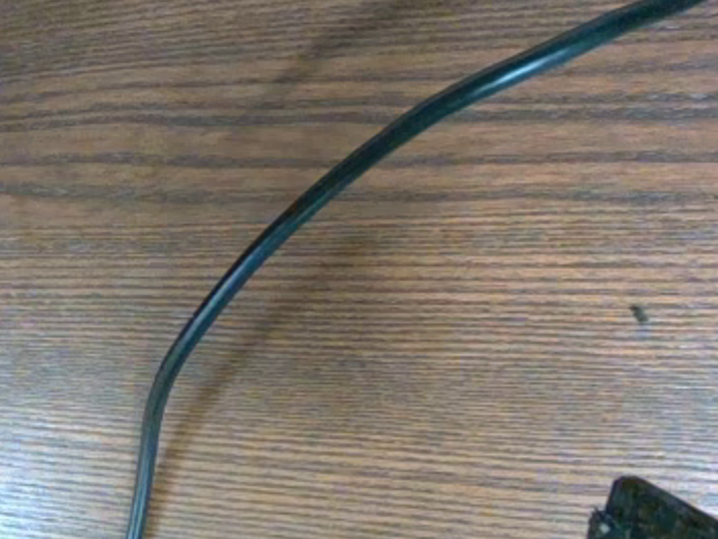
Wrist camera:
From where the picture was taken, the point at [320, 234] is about 172 millimetres away.
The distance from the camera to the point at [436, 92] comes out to 167 millimetres.
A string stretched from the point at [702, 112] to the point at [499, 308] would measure 64 millimetres.
